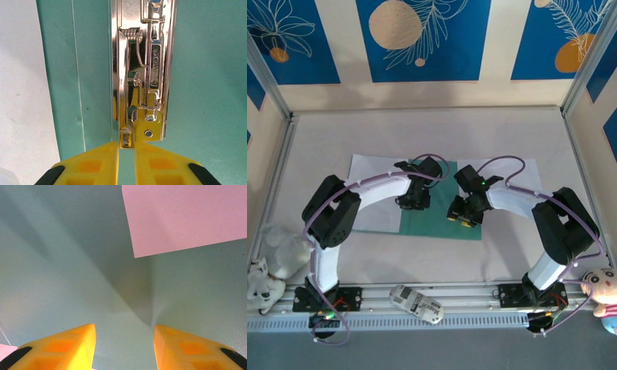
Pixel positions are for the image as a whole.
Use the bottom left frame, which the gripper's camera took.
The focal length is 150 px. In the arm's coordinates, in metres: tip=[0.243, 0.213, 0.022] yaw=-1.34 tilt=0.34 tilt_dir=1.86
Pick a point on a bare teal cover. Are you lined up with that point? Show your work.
Bare teal cover: pixel (58, 281)
Going straight down, the gripper lands at: (129, 320)
Gap right in the picture ≈ -0.054 m
Gap up in the picture ≈ 0.021 m
Picture right, in the arm's axes = (cos(yaw), sin(yaw)) = (cos(-1.34), sin(-1.34)) = (0.229, -0.973)
Picture up, in the arm's axes = (-sin(yaw), cos(yaw)) = (0.973, 0.229)
Move = gap right × picture right + gap up × picture up = -0.054 × (0.229, -0.973) + 0.021 × (0.973, 0.229) = (0.008, 0.057) m
New position = tip + move = (0.243, 0.213) + (0.008, 0.057) = (0.251, 0.270) m
Distance to move = √(0.008² + 0.057²) = 0.058 m
Lined up (within 0.02 m)? 0.058 ≥ 0.02, so no
